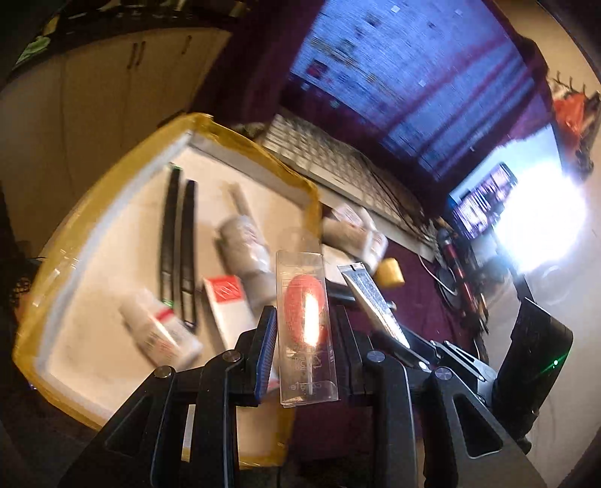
how far away is the point at <339, 210> from the camera in this shot
Answer in cm. Roughly is fine. Digits only. 30
Along the camera's depth axis, how much farther is the point at <434, 307> than the point at <169, 312> in cm? Roughly is fine. Digits only. 24
what depth is the point at <377, 356> at
Answer in cm. Roughly is fine. Digits only. 8
Tell me which of the point at <308, 380> and the point at <197, 380> sits nearer to the lens. point at <197, 380>
how far is the point at <197, 380> from the point at <377, 356> in real life
Answer in cm. Roughly is fine. Digits only. 7
need distance the point at <480, 148> to the point at <308, 380>
Answer in cm. Roughly is fine. Digits only. 47
What distance is there between the point at <434, 307> and the point at <169, 312> in cm? Roughly is fine. Digits only. 41
